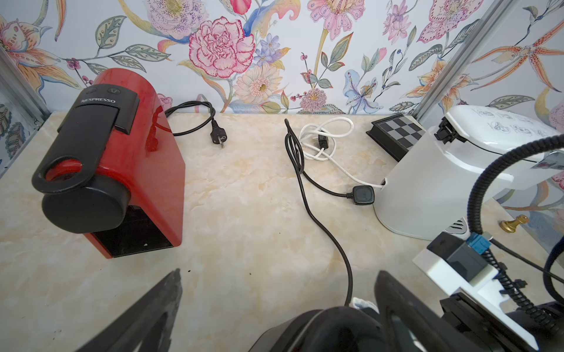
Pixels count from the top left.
Would it be wrong to say the gripper is to the left of the lid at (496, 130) in the wrist camera image? Answer in JSON. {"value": "no"}
Suppose the arm on whichever side of the frame is closer handles the red coffee machine at (108, 177). Is that the left-side arm? Answer in JSON. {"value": "yes"}
If a left-to-right scan line sweeps across the photo, does it pass the gripper after or before the lid? Answer in JSON. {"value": "before"}
If the camera rolled a full turn around its lens axis, which side of the image would the red coffee machine at (108, 177) be on, left or right? Answer in JSON. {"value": "left"}
